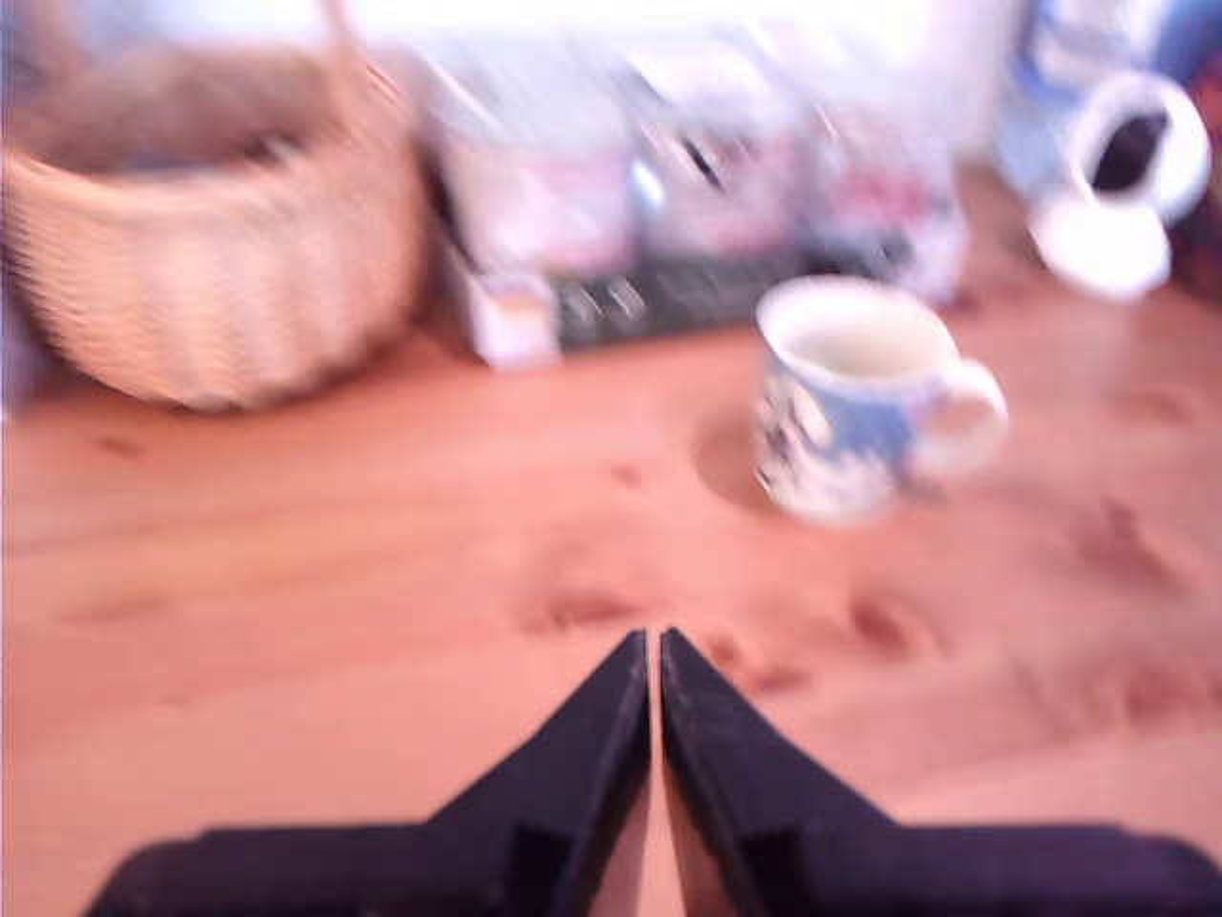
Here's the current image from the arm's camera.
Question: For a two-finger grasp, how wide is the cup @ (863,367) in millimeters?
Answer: 105

